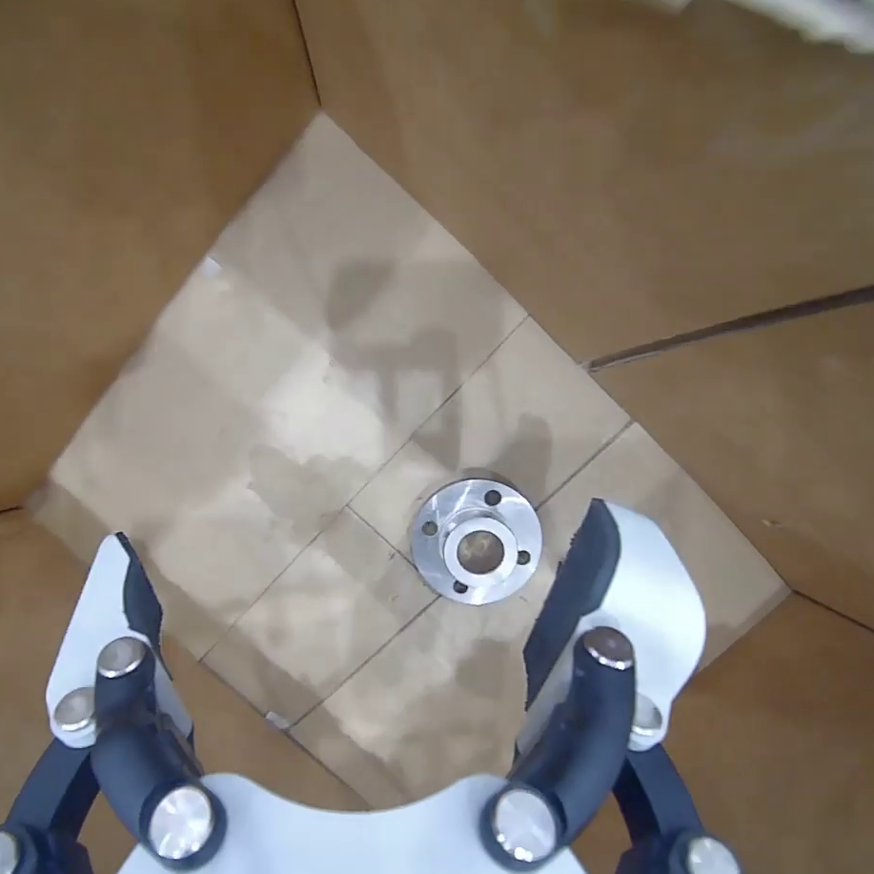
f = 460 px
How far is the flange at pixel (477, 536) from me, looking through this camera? 20.7 cm
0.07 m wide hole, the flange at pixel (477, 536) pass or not yes
